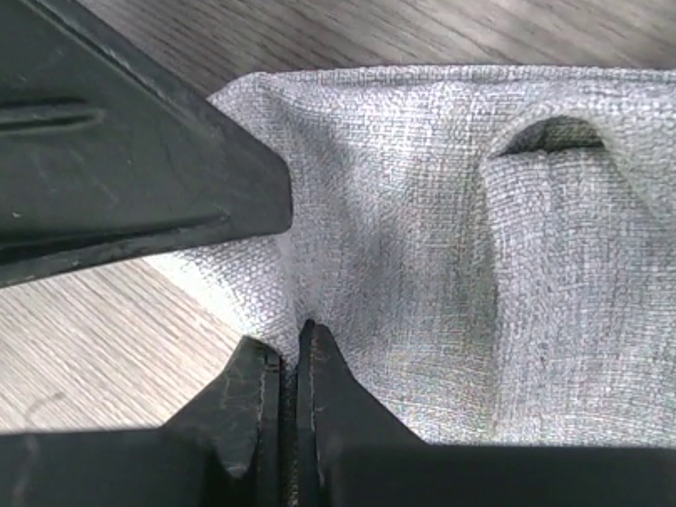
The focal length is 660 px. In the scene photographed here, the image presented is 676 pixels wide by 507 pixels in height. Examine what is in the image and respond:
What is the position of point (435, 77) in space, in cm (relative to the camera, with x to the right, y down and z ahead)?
(1.9, -3.4, 12.7)

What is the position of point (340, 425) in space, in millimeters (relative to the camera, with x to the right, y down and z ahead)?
(0, 22, 85)

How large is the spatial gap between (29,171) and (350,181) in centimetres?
6.4

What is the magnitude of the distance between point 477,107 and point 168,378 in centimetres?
12.8

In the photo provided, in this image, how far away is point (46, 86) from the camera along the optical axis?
9.4 centimetres

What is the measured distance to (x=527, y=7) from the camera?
0.381ft

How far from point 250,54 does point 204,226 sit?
56 mm

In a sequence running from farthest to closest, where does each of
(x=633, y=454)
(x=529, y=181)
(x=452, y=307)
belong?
(x=452, y=307), (x=529, y=181), (x=633, y=454)

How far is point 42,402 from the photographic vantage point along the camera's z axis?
0.239 metres

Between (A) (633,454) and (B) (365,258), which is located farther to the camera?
(B) (365,258)

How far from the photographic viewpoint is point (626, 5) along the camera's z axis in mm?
109

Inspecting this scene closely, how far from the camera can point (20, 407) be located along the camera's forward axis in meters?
0.249

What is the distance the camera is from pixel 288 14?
5.45 inches

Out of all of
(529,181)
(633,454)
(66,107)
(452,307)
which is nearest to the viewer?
(633,454)

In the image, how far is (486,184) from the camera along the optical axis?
12.2 centimetres

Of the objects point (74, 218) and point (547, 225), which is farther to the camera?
point (547, 225)

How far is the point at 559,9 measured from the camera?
11.4 cm

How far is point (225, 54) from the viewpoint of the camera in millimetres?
149

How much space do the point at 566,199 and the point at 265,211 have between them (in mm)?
54

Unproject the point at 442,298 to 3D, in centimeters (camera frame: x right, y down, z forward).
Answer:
(2.2, 1.0, 14.0)

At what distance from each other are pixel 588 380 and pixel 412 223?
46 mm

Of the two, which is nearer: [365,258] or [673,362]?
[673,362]

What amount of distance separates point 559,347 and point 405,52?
65 millimetres
